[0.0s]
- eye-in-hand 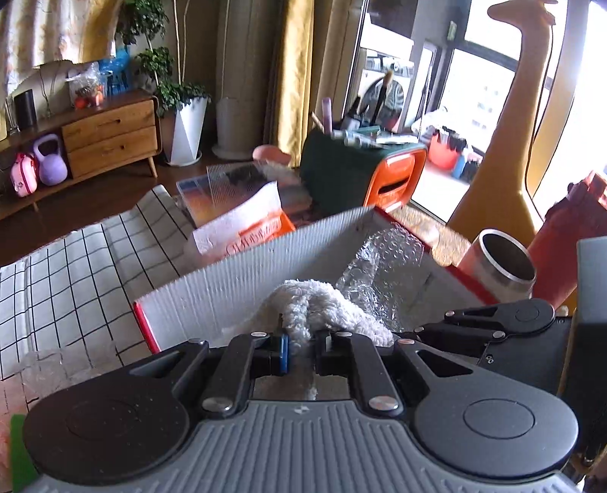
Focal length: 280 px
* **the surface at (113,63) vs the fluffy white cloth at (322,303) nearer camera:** The fluffy white cloth at (322,303)
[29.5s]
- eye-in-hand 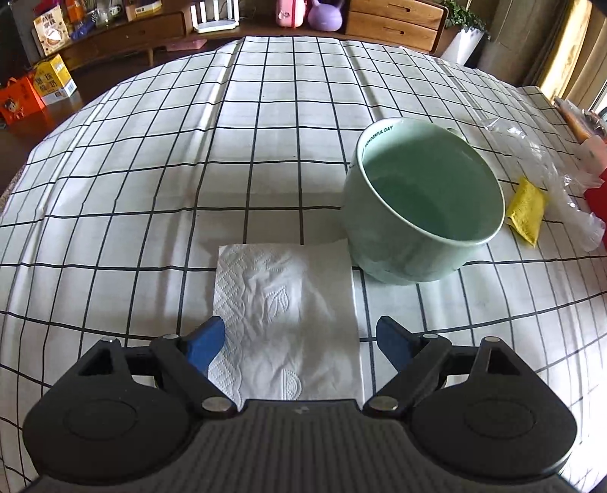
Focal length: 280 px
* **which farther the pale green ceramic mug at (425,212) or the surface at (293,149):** The surface at (293,149)
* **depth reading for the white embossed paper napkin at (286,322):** 164 mm
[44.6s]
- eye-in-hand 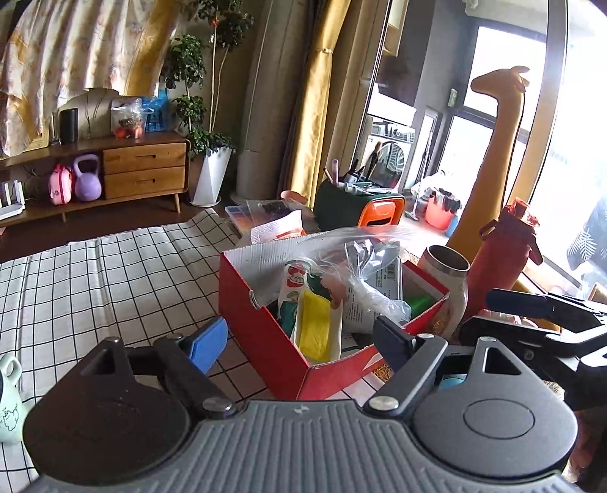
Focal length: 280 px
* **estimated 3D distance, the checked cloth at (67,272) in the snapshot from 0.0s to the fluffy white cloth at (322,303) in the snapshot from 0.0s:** 404 mm
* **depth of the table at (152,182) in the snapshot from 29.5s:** 209 mm
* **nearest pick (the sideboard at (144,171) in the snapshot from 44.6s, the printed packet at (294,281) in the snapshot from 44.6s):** The printed packet
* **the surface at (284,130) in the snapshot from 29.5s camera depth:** 244 mm
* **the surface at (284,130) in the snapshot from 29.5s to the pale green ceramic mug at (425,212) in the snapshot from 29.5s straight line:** 145 mm
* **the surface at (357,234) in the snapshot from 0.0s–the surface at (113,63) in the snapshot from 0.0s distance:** 1668 mm
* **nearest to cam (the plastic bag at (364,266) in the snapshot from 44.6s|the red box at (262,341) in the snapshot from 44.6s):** The red box
